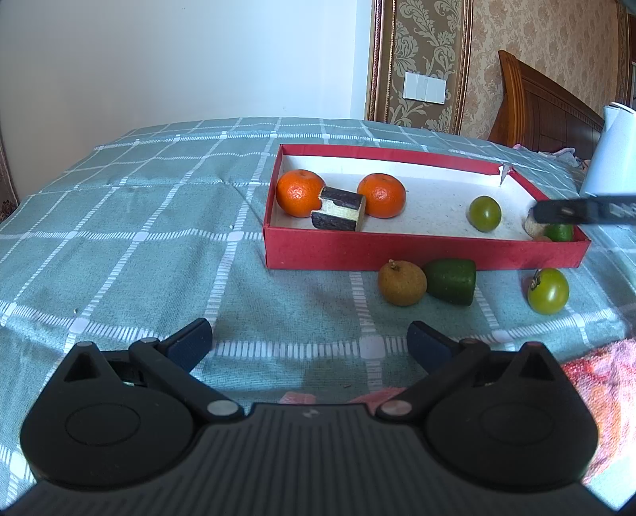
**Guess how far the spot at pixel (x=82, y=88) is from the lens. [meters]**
0.580 m

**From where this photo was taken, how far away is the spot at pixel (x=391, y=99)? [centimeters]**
80.9 cm

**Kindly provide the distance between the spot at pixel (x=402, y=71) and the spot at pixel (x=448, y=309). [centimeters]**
85.6 cm

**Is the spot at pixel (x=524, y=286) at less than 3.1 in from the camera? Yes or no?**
no

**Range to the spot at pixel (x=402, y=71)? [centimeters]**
76.1 cm

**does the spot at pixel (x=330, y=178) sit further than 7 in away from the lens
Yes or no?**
yes

